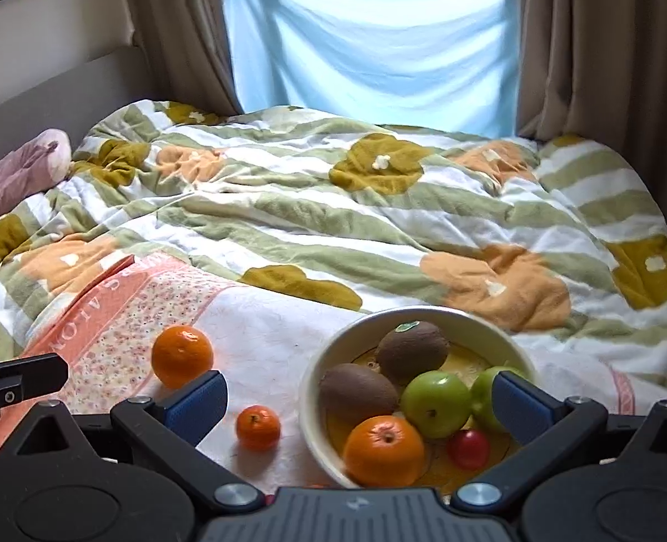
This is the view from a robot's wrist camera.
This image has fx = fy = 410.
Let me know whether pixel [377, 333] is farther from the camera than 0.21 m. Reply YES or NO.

YES

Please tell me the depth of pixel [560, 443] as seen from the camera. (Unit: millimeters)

The depth is 68 mm.

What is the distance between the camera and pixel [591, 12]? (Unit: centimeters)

The depth is 78.7 cm.

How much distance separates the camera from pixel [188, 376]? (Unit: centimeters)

Approximately 35.6 cm.

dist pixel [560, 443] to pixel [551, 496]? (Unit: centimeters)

They're about 2.1 cm apart.

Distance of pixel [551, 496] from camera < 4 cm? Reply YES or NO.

NO

